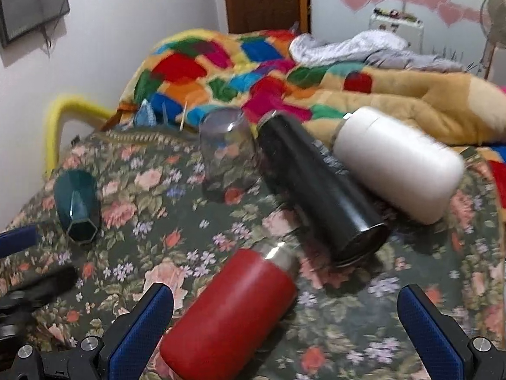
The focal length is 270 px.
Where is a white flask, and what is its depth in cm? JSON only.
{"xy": [396, 173], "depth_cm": 24.0}
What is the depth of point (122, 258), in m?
0.269
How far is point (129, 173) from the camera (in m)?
0.370
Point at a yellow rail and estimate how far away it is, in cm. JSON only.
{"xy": [62, 113], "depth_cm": 94.0}
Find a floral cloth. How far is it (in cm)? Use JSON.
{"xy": [377, 342], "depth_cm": 19.9}
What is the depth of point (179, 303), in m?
0.234
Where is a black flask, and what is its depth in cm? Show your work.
Position in the image: (320, 188)
Endpoints: (293, 205), (342, 166)
Size in pixels = sqrt((342 - 293)**2 + (205 - 166)**2) = 63 px
Real size ~ 6.0 cm
Distance from the camera = focal length * real size / size in pixels = 270 * 6.0 / 63 = 25.7 cm
